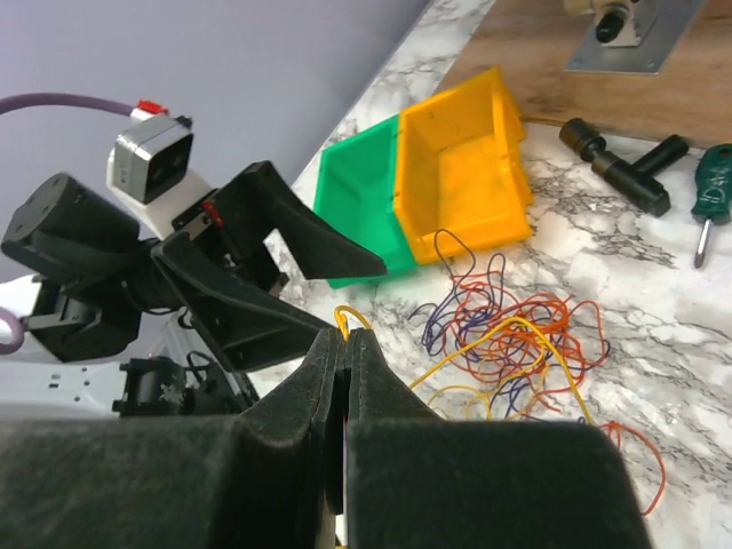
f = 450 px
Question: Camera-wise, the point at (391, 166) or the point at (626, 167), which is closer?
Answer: the point at (626, 167)

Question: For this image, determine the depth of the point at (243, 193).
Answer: ~33 cm

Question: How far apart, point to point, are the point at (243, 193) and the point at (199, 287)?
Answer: ~9 cm

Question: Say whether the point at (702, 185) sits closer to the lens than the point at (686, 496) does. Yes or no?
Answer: no

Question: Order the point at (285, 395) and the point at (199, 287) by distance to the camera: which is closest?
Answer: the point at (285, 395)

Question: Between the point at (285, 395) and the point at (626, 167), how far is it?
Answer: ~40 cm

